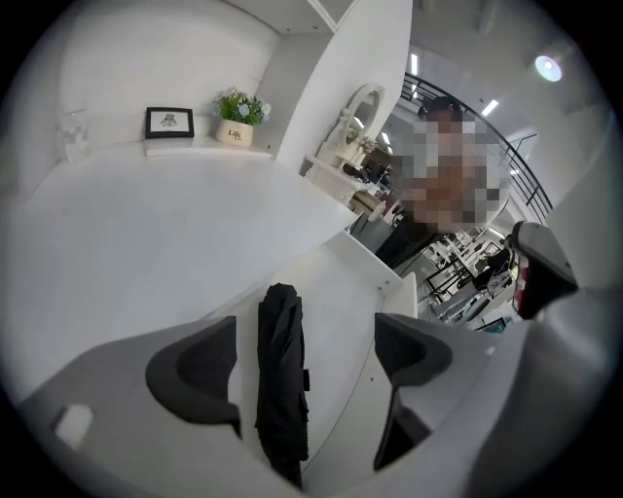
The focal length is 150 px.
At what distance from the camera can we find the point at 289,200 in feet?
0.982

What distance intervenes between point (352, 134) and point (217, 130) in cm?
140.6

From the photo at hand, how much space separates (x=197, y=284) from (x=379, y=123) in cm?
215.0

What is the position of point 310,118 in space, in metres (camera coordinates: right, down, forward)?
(0.015, -0.781, 0.726)

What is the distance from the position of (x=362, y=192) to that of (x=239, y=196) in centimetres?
107.1

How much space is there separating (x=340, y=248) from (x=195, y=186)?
39.3cm

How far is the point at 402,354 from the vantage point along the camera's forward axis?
0.053 metres

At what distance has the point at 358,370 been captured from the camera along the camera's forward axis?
224 millimetres

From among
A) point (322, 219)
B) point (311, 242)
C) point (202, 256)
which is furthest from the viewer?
point (322, 219)

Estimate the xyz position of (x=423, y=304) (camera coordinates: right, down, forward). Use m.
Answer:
(1.909, 0.968, 1.949)

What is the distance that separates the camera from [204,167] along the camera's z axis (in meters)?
0.259

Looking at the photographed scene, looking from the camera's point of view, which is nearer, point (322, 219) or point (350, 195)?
point (322, 219)

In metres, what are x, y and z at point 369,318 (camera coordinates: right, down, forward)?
(0.153, 0.180, 0.327)

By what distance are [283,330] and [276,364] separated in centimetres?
4.7

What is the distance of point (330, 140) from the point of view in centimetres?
99.8

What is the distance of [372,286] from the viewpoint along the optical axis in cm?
41.9

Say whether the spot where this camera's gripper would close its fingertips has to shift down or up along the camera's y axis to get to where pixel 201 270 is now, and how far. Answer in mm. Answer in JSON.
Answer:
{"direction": "up", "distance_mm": 30}

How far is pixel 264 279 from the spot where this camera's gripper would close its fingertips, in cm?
6.8

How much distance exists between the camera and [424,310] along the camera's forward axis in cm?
184.9

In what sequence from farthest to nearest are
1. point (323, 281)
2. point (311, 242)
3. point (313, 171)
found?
point (313, 171)
point (323, 281)
point (311, 242)

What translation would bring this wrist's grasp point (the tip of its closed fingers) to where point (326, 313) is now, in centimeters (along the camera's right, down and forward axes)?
(3.2, 9.1, 18.5)

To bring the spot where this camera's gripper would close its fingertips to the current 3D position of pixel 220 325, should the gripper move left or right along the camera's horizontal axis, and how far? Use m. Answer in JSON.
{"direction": "left", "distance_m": 0.052}

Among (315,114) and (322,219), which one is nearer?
(322,219)

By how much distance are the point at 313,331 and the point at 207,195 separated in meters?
0.303

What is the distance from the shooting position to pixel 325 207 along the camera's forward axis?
0.356m

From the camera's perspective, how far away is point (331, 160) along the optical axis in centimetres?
101.6

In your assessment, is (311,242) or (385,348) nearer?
(385,348)
